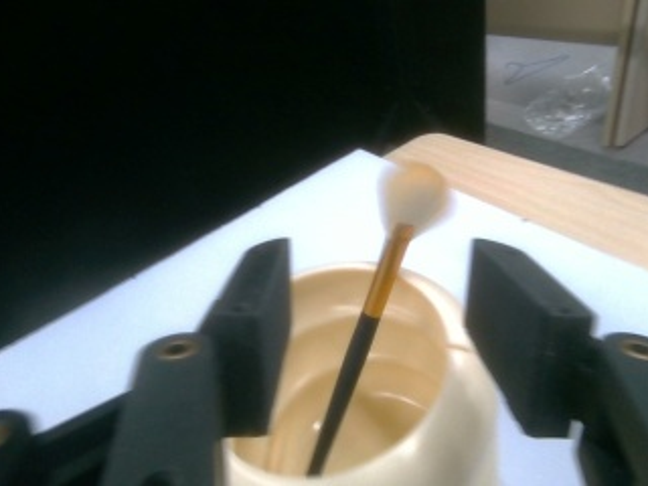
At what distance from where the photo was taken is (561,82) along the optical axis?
1803 mm

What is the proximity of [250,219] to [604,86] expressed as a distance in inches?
73.41

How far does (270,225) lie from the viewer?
1.245 ft

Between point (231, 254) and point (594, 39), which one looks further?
point (594, 39)

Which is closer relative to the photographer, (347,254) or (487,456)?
(487,456)

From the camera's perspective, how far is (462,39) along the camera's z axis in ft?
3.322

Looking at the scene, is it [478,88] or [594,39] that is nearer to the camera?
[478,88]

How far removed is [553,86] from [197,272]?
6.326ft

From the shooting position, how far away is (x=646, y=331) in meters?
0.221

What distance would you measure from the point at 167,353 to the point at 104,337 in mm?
293

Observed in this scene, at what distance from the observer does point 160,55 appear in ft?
1.754

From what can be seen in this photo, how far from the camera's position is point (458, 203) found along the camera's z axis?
0.342 metres

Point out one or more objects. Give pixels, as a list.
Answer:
- cup (416, 363)

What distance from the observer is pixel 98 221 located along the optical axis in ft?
1.827

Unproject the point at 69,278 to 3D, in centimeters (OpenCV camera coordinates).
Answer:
(-31.7, 4.4, 55.9)

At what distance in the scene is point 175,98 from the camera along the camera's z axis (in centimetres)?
56.7

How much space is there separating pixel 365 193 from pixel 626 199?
0.205 m

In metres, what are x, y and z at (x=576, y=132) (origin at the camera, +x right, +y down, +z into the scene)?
(0.898, -0.393, 1.528)
